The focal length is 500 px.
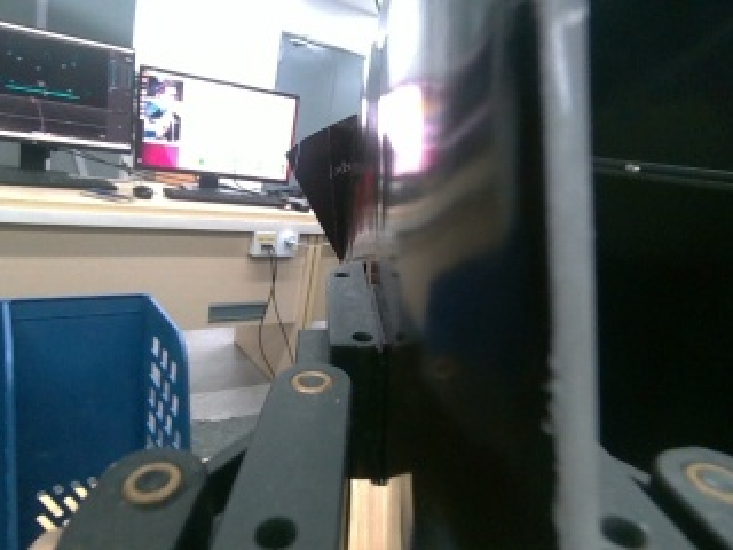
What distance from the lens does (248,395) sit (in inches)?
76.56

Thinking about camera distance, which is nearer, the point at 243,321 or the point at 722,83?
the point at 722,83

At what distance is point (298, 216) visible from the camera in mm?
1794

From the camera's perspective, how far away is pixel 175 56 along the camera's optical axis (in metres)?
4.090

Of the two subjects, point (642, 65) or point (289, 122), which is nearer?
point (642, 65)

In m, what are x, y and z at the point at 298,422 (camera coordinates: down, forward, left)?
(0.020, 0.066, 0.009)

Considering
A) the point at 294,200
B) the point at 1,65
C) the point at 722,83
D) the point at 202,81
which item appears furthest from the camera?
the point at 294,200

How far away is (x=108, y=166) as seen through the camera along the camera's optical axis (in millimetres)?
1847

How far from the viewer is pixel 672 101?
1.175 meters

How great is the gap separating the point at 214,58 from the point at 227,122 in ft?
9.384

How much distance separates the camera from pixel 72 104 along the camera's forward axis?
1579 mm

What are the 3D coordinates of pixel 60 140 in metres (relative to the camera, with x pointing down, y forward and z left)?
(-0.450, 1.586, 1.027)

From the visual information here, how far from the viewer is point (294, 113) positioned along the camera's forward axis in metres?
2.022

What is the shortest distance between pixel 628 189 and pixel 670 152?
0.386 ft

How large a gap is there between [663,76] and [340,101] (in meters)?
4.528

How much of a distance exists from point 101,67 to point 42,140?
0.316m

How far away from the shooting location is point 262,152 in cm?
199.0
